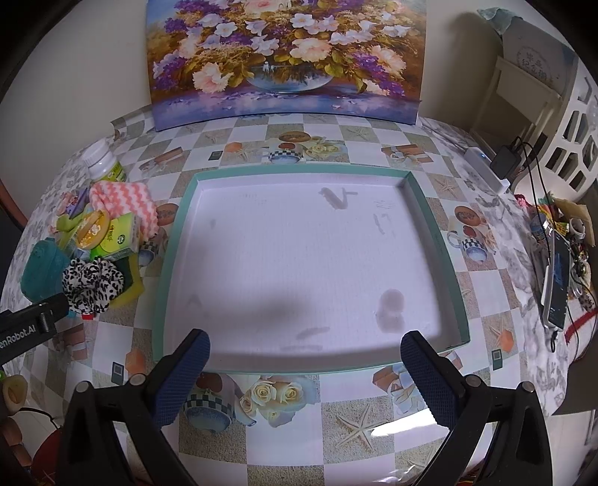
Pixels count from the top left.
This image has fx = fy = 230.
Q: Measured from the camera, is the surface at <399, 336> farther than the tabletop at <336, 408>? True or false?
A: True.
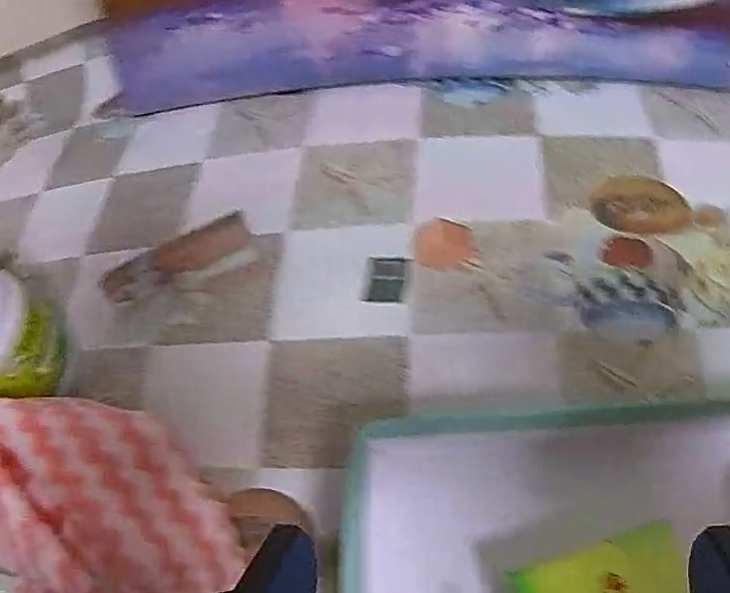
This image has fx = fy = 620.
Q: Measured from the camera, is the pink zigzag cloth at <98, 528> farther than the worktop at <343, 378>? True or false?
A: False.
